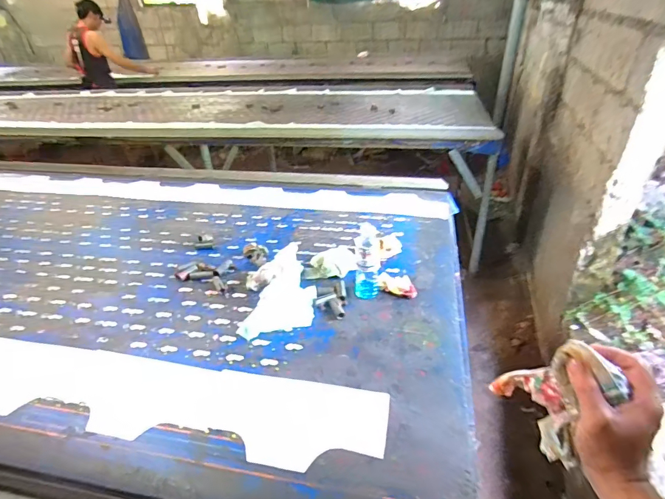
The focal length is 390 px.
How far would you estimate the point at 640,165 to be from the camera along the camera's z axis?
1.437 metres

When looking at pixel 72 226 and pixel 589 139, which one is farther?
pixel 589 139

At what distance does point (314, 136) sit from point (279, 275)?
1.561 metres

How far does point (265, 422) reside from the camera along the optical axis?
0.697 meters

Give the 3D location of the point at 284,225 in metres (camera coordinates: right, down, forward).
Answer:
(-0.167, -0.083, 1.357)

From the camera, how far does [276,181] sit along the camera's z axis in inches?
67.03

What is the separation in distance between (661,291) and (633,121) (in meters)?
0.636

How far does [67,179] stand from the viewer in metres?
1.873

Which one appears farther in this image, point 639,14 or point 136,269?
point 639,14

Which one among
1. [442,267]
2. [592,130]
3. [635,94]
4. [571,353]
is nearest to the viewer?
[571,353]

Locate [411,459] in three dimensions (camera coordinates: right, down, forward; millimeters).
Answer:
(128, 337, 633)

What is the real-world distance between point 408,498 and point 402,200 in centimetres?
110.1

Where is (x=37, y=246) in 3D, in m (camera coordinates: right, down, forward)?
(-0.982, -0.009, 1.312)

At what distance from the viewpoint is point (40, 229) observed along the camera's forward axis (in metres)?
1.424

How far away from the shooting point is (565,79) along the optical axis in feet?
7.609

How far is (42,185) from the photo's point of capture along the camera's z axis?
6.015 feet

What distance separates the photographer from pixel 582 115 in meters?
1.869

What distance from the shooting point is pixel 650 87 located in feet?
4.236

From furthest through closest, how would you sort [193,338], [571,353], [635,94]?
[635,94]
[193,338]
[571,353]

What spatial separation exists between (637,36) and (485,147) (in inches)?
32.79

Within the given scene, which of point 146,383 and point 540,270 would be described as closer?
point 146,383

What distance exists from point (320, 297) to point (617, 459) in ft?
2.206

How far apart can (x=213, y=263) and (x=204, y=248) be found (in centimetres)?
11.9
